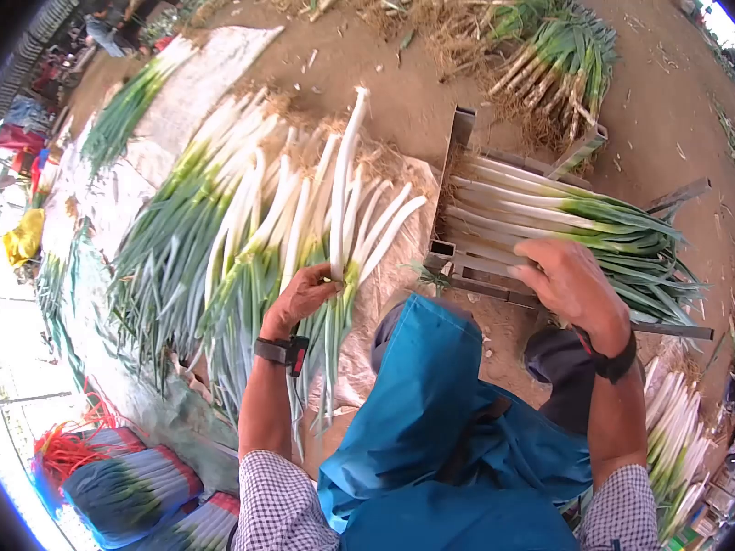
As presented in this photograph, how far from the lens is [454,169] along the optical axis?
506 millimetres

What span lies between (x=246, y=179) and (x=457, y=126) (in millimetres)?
567

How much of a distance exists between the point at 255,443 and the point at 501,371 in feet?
2.222

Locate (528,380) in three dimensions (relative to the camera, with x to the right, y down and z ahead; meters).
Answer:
(0.475, 0.315, 0.699)

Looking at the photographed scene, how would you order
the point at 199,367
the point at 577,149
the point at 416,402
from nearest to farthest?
the point at 416,402 → the point at 577,149 → the point at 199,367

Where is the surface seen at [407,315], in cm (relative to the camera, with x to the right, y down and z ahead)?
(4.8, 4.8, 33.1)

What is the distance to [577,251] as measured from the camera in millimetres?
228

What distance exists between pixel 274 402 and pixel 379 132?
79.2cm

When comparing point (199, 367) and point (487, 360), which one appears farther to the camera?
point (199, 367)

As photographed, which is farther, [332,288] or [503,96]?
[503,96]

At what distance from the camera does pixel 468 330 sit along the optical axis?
0.312m

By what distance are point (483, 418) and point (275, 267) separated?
58.9 cm

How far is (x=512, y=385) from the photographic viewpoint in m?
0.714

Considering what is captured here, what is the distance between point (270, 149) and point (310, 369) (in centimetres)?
65.2

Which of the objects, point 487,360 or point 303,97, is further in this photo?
point 303,97

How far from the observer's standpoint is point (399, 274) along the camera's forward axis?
774 millimetres

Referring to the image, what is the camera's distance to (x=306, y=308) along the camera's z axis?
0.424m

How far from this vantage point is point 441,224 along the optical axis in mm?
532

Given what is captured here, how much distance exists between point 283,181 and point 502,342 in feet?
2.486

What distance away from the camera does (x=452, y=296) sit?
755mm

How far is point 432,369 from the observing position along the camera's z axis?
302mm

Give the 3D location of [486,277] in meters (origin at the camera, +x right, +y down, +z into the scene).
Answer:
(0.334, 0.007, 0.743)

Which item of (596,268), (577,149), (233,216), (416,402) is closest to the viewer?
(596,268)
